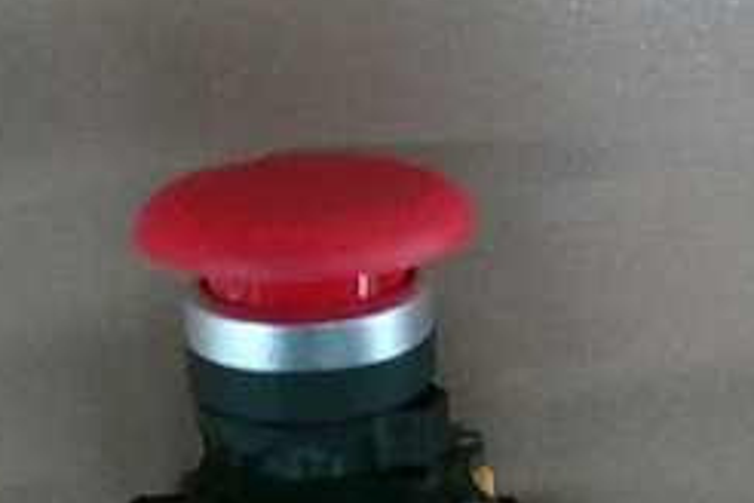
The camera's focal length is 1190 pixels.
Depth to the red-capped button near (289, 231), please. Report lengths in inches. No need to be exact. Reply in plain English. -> The distance between the lens and the red-capped button near (289, 231) is 5 in.
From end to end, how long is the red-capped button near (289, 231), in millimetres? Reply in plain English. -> The actual length of the red-capped button near (289, 231) is close to 36 mm.
